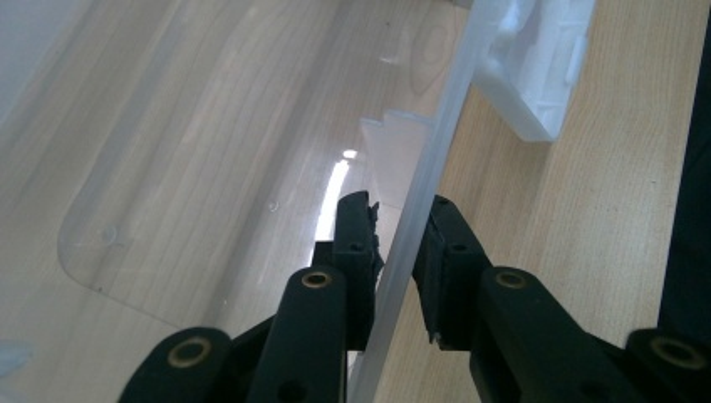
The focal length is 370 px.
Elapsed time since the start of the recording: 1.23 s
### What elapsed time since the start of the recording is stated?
1.23 s

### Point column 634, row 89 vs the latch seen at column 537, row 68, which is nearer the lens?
latch seen at column 537, row 68

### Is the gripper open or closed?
Partly open

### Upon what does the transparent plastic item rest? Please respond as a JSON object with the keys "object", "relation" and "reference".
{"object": "clear plastic container", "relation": "on", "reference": "wood-grain surface"}

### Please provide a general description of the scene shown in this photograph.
A black two-fingered gripper is positioned over the edge of a clear plastic container, with one finger on each side of its wall. The container rests on a light wood-grain surface, and a white plastic piece resembling a latch is visible at the upper right. A bright reflection appears within the container, and a dark area lies along the right edge of the view.

